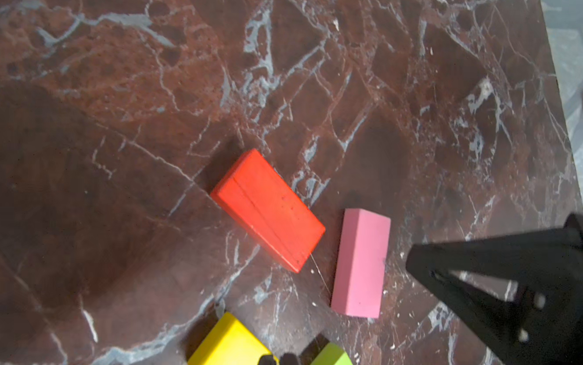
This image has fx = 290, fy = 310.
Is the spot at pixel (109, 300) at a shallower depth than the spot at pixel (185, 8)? yes
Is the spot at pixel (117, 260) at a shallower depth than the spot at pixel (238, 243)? yes
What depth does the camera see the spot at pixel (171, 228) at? 13.7 centimetres
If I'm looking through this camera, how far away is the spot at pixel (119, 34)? 13.3 centimetres
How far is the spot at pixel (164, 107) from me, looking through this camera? 14.1 centimetres
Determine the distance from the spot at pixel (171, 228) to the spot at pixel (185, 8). 10.3 centimetres
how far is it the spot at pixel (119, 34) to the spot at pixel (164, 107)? 3.4 centimetres
